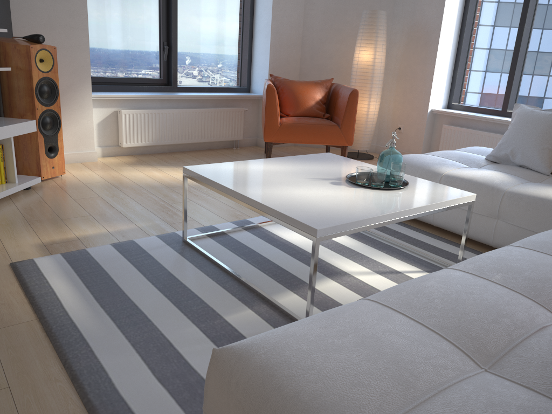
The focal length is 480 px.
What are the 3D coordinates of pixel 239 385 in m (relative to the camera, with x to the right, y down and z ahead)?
(-0.08, 0.38, 1.02)

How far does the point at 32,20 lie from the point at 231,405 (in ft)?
12.7

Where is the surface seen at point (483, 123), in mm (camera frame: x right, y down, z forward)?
(2088, -837, 4804)

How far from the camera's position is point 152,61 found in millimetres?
4997

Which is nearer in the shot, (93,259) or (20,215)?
(93,259)

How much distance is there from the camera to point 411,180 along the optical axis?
2.61 m

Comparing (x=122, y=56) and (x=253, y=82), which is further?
(x=253, y=82)

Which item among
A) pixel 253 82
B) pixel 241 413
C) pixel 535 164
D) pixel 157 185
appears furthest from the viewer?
pixel 253 82

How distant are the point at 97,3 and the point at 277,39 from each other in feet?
6.17

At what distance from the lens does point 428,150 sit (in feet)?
17.5

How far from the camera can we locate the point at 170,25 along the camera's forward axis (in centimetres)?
492

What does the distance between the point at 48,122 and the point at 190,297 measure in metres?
2.29

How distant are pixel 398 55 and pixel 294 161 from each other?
307cm

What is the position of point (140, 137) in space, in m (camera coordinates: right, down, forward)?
(-1.33, -0.69, 4.71)

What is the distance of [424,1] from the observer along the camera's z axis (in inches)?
196

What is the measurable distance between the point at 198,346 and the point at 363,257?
1.20m

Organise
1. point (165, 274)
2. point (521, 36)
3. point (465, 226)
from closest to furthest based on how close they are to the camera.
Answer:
point (165, 274) → point (465, 226) → point (521, 36)

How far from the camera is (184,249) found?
2600 millimetres

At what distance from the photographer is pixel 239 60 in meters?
5.62

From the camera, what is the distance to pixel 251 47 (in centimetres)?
553

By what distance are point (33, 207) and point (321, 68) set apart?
3.62 m

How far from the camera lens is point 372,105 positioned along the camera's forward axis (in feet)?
16.8

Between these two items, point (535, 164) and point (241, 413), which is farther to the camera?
point (535, 164)
